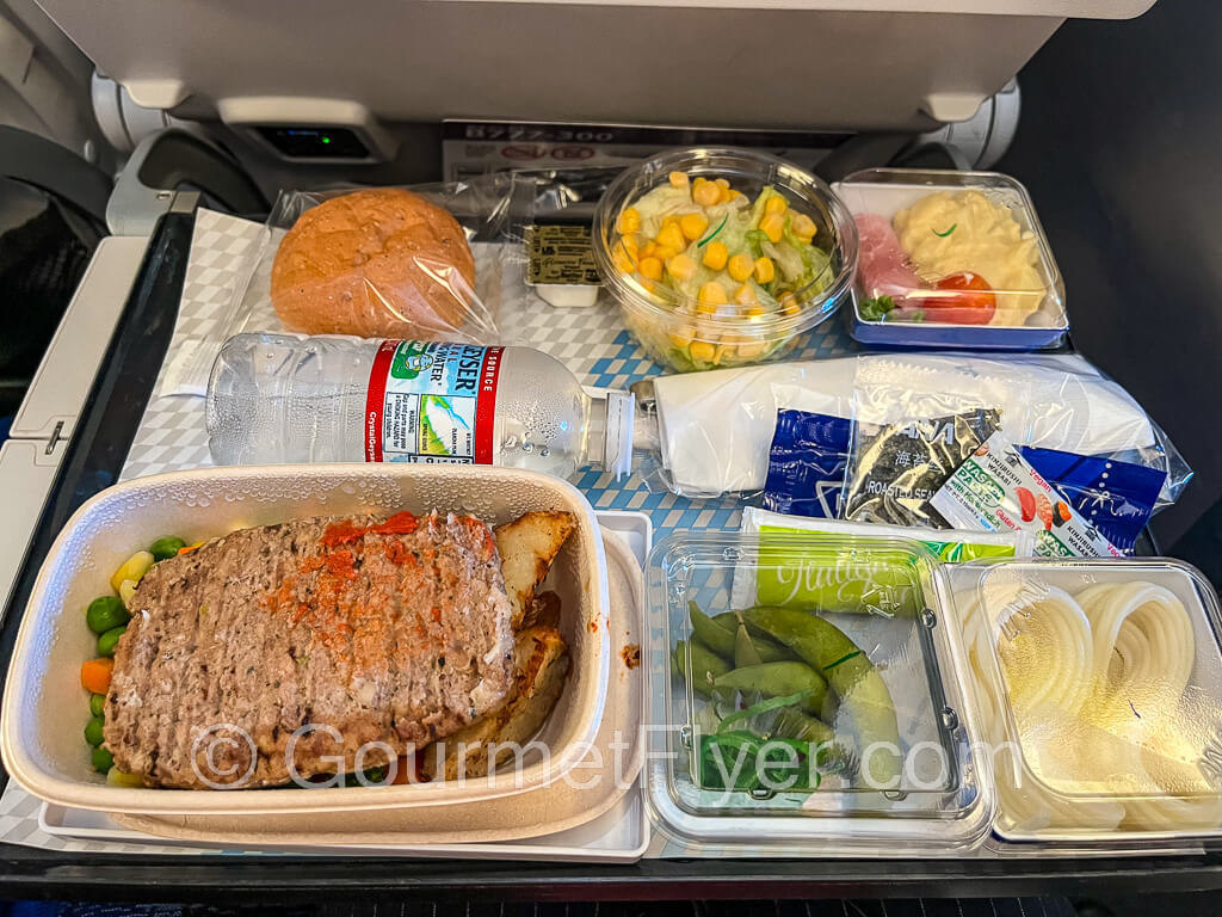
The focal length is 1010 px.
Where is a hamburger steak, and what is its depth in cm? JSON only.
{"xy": [310, 648], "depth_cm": 26.9}
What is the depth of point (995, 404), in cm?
37.1
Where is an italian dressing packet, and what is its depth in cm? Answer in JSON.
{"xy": [856, 574], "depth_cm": 33.2}
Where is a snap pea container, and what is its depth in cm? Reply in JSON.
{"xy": [809, 699], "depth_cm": 30.9}
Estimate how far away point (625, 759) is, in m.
0.298
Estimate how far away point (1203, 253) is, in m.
0.399
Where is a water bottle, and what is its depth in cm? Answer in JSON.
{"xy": [408, 404], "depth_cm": 33.9}
